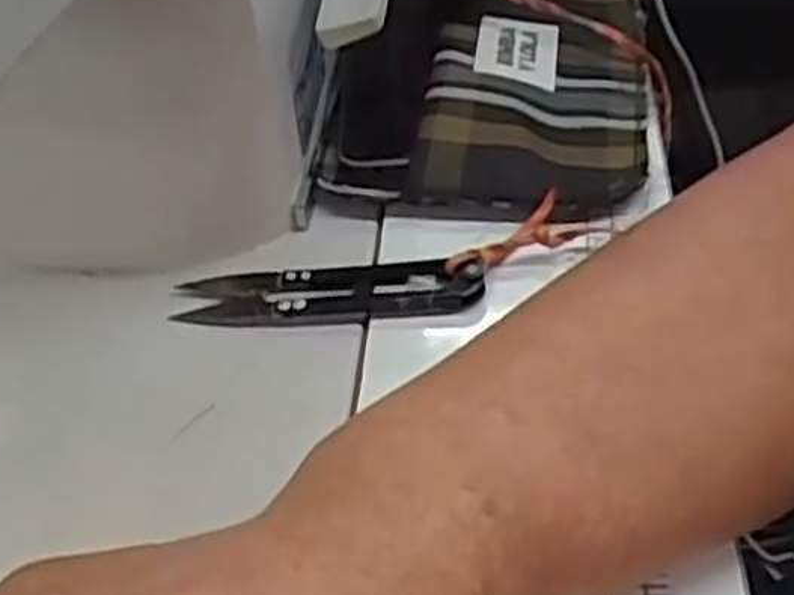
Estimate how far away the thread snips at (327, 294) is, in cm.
35.1
